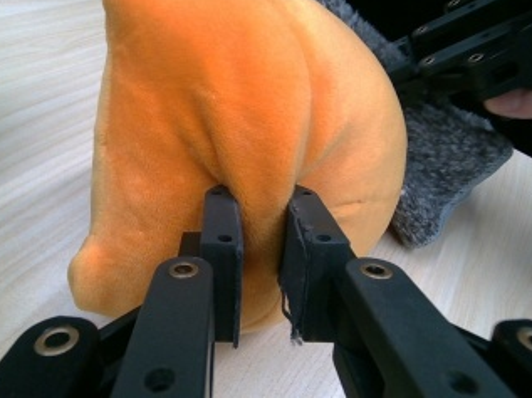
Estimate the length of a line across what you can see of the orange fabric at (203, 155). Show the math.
Actual size ≈ 10.3 cm
Edges: (94, 143), (402, 178)
Size in the image = √((402 - 94)² + (178 - 143)²) = 310 px
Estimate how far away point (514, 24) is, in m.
0.148
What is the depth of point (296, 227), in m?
0.085
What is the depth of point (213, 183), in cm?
10.3
